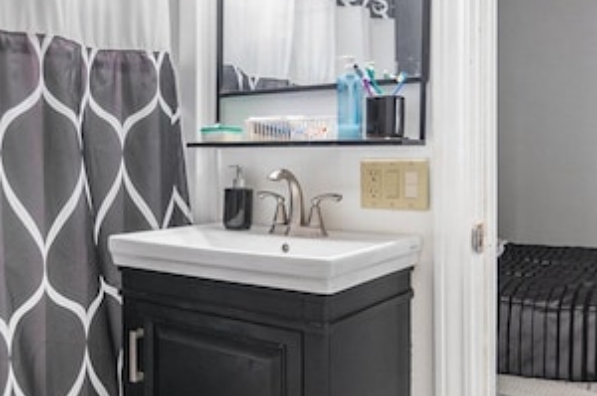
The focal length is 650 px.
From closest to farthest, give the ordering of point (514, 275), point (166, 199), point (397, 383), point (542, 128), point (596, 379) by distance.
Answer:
1. point (397, 383)
2. point (166, 199)
3. point (596, 379)
4. point (514, 275)
5. point (542, 128)

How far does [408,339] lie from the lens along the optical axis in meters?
1.65

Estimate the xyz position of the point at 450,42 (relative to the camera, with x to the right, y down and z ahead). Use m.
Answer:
(0.34, -0.37, 1.60)

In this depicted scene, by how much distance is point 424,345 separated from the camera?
1.66 meters

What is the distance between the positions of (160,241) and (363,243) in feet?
1.53

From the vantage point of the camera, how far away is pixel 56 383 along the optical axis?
1.58 m

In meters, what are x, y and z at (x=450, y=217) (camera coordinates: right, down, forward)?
(0.34, 0.04, 1.60)

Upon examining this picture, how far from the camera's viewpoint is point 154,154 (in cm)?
183

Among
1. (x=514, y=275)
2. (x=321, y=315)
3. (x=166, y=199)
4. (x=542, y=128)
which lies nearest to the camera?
(x=321, y=315)

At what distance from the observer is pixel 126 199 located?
1.76 metres

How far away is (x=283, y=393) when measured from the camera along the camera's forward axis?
1.33 meters

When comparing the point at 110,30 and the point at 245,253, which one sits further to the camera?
the point at 110,30

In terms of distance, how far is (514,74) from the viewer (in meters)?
4.79

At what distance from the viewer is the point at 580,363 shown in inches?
92.5

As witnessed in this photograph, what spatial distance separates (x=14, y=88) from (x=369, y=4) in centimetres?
92

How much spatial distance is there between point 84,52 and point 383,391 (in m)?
1.11

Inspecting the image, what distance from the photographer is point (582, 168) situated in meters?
4.58

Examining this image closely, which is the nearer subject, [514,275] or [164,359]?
[164,359]

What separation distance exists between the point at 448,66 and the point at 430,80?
51 millimetres

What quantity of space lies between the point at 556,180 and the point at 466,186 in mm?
3332

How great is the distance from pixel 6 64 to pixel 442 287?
1154 mm

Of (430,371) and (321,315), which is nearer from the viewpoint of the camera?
(321,315)

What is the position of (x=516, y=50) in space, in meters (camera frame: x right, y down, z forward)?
(1.45, -1.02, 4.76)
